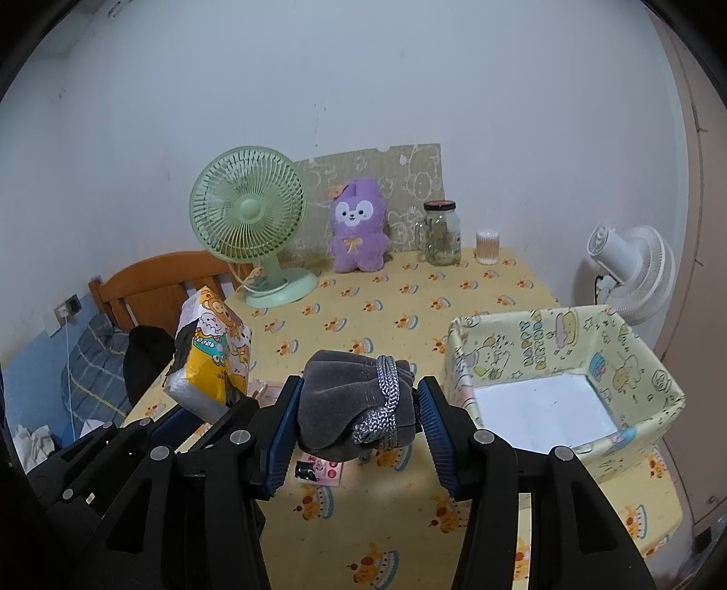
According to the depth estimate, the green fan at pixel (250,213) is 42 centimetres from the camera.
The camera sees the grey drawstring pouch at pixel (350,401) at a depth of 10 centimetres.
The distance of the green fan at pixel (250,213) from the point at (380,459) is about 41 centimetres.
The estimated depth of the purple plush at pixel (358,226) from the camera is 59 centimetres.
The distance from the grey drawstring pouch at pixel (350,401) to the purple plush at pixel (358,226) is 54 centimetres.
